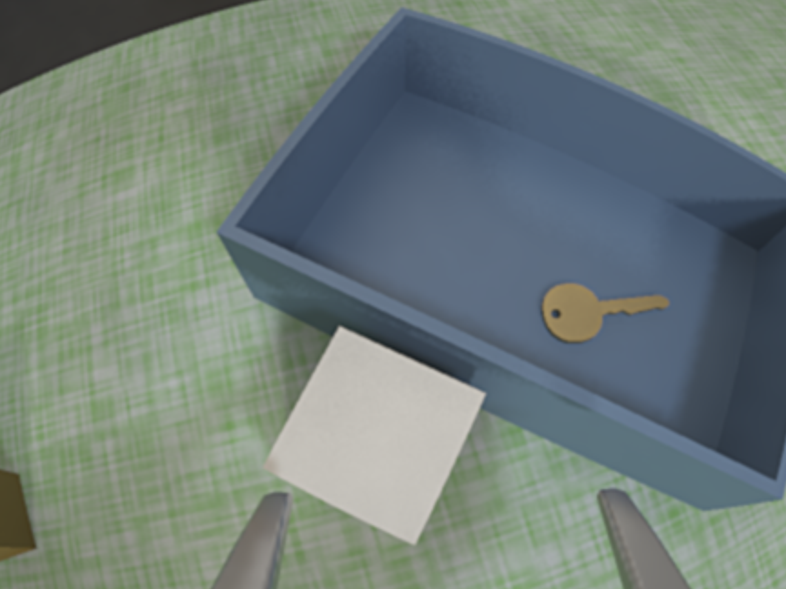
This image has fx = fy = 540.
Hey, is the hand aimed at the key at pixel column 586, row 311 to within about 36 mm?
no
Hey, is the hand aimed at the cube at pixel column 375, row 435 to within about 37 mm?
yes
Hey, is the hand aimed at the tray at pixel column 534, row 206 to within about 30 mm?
no
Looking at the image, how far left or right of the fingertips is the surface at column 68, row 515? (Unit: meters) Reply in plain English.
For the fingers to line up with the surface at column 68, row 515, the hand should shift 0.138 m left.
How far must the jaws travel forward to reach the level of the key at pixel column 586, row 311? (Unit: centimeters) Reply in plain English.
Depth-wise, along the approach, the key at pixel column 586, row 311 lies in front of the fingers by 8.8 cm.
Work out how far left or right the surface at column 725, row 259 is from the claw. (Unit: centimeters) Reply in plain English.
Seen from the wrist camera, the surface at column 725, row 259 is offset from the fingertips by 13.0 cm right.
